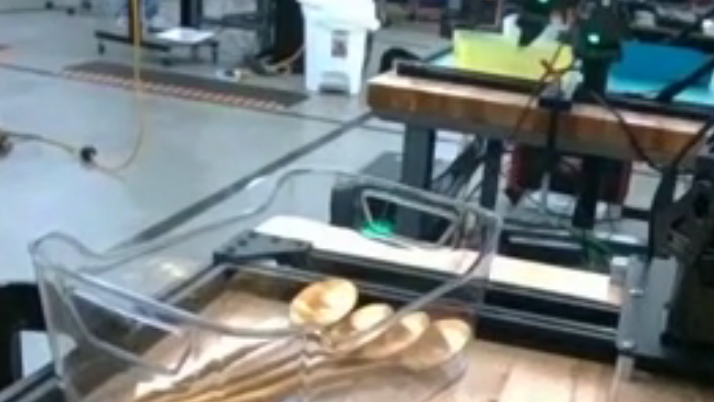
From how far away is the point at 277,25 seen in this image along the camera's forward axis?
564.5cm

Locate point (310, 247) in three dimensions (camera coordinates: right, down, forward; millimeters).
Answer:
(-36, 40, 756)

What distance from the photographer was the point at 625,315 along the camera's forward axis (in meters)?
0.647

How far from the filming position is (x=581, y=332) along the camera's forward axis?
635 mm

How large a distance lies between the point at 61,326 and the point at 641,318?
1.297ft

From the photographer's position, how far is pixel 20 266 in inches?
114.77

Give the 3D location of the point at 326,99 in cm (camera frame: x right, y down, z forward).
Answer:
(-14.8, -57.6, 537.5)

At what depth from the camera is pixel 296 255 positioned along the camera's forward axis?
735mm

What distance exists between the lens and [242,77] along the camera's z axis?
5.692 meters

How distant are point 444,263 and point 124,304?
30.8cm

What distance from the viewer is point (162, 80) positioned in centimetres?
553.1

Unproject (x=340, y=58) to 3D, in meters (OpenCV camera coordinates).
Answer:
(-0.067, -0.801, 5.299)

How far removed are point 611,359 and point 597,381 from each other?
0.120ft

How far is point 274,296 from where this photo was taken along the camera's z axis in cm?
69.1

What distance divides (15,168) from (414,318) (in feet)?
11.645

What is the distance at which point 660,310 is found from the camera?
25.76 inches

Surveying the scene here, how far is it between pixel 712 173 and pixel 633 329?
135 mm

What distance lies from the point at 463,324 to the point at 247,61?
5.246 meters
